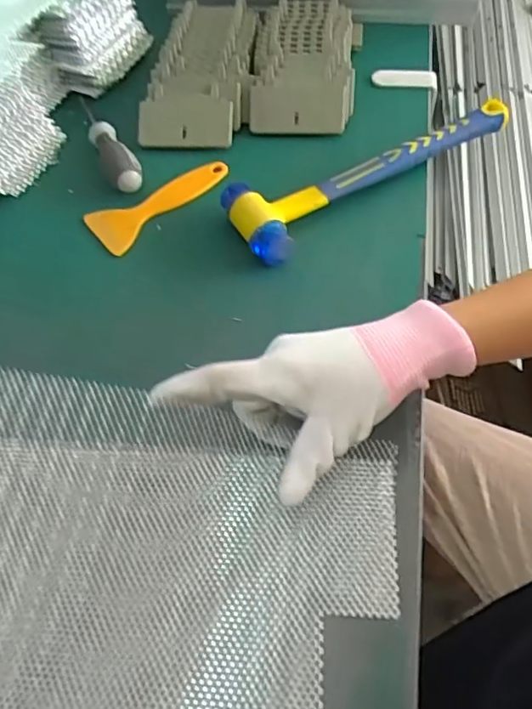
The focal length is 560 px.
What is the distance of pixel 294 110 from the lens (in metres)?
0.503

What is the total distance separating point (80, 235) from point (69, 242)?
1.1cm

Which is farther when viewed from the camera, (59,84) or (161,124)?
(59,84)

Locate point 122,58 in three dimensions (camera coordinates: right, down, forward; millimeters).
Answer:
(-142, -294, 558)

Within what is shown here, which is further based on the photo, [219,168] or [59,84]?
[59,84]

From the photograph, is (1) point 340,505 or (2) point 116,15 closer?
(1) point 340,505

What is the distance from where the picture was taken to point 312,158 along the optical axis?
1.691ft

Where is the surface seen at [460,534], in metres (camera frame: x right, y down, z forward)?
(0.172, 0.159, 0.499)

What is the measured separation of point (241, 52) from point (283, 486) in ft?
1.357

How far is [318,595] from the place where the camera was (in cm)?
30.7

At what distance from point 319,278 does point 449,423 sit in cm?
21.1

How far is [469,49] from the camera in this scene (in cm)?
72.8

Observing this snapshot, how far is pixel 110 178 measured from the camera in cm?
48.4

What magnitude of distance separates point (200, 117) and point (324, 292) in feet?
0.671

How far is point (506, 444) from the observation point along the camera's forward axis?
520 millimetres

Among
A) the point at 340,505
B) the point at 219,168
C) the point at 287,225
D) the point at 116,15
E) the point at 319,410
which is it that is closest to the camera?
the point at 319,410

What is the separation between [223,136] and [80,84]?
16.6cm

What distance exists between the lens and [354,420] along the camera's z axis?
0.297 m

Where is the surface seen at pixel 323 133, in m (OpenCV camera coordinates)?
(0.052, -0.200, 0.509)

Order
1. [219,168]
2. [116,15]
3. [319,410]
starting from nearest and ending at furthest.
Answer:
[319,410]
[219,168]
[116,15]

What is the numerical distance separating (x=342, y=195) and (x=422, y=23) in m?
0.298

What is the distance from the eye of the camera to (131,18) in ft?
1.848

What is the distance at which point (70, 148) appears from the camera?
523mm
